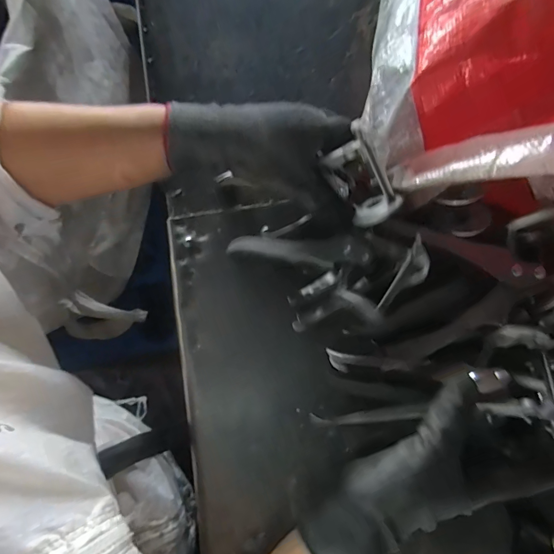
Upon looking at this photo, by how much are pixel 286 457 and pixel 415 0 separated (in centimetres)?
38.0

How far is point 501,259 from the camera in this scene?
11.11 inches

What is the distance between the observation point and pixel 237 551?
0.986 feet

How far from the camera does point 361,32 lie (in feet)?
1.35

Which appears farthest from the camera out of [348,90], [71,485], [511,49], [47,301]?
[47,301]

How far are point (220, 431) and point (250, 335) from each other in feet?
0.29

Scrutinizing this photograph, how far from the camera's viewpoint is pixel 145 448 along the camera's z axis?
33.3cm

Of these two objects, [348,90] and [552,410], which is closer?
[552,410]

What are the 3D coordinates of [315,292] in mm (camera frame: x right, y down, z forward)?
(34, 14, 336)

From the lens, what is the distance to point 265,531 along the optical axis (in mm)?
302

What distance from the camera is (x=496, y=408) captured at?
258 mm

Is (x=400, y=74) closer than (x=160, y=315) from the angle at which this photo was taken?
Yes

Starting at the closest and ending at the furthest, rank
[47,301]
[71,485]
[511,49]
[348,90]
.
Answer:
[71,485] → [511,49] → [348,90] → [47,301]

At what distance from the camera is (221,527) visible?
31.2 centimetres

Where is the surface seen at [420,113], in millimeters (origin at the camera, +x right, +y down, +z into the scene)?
(107, -121, 286)

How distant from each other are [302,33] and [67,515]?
457 mm

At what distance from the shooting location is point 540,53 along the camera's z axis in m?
0.23

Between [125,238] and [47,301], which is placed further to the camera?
[125,238]

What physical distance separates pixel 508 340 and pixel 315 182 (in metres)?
0.18

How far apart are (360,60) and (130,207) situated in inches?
28.48

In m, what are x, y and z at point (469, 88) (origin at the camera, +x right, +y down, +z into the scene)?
(0.130, -0.128, 0.259)

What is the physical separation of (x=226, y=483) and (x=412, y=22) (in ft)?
1.31

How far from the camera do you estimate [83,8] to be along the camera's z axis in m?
0.81
